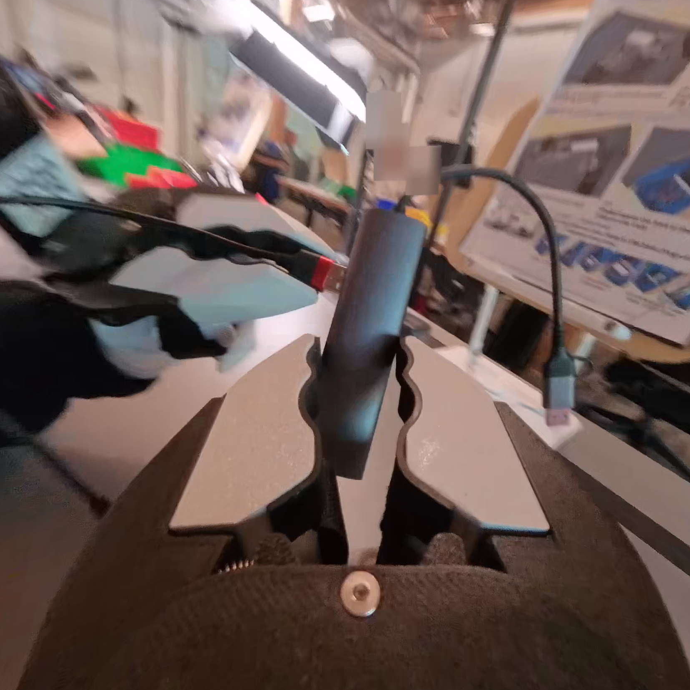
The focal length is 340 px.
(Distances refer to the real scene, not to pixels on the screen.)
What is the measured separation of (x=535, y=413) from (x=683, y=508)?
17.9 centimetres

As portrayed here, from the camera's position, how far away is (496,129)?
450.1cm

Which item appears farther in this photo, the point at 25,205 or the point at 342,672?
the point at 25,205

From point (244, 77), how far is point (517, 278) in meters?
1.169

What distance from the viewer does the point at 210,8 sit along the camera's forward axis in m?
5.141

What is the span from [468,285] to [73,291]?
2.471 meters

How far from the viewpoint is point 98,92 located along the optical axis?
16.428ft

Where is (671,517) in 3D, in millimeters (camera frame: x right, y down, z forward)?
(358, 189, 340)

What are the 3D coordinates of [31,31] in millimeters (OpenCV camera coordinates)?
(-3995, -4006, 4744)

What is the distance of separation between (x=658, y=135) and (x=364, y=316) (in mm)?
438

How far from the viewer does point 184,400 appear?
0.327 meters

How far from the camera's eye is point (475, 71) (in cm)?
469.4

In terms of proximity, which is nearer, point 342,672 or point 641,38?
point 342,672

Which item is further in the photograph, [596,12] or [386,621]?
[596,12]

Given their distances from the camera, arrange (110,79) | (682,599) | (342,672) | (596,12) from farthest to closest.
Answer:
(110,79) → (596,12) → (682,599) → (342,672)

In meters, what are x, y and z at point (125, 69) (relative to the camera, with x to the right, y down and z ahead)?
(-3.146, -3.956, 5.242)

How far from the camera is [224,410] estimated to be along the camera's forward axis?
8.9 cm

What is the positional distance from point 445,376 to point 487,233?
0.438 m

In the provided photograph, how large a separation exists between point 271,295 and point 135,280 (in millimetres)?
64

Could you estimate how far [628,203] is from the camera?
13.98 inches

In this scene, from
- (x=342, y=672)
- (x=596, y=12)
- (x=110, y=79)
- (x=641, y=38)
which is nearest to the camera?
(x=342, y=672)

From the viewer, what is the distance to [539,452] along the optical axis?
2.95 inches

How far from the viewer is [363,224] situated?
135 millimetres
